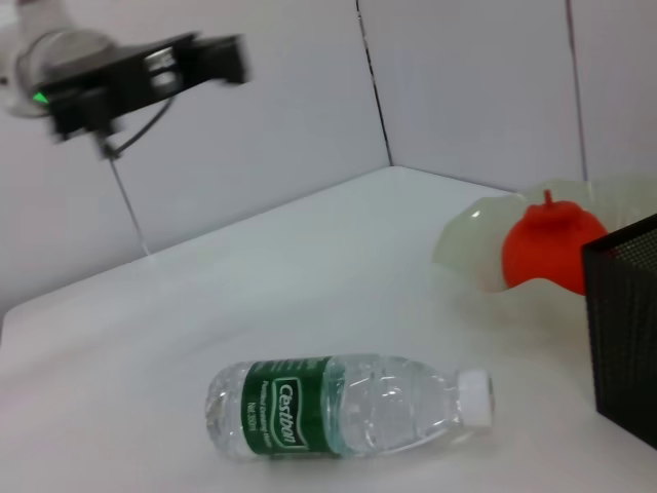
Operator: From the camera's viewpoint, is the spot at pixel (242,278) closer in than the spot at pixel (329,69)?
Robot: Yes
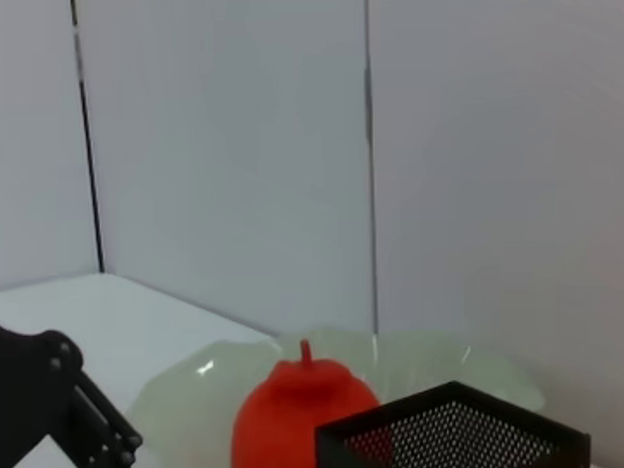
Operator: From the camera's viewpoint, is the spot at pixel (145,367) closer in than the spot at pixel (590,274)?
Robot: No
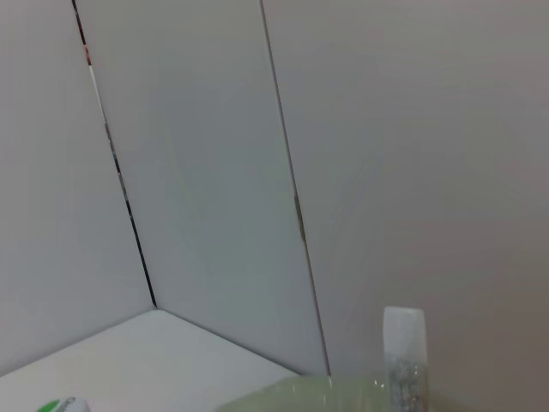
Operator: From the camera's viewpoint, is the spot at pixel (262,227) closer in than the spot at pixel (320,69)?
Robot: No
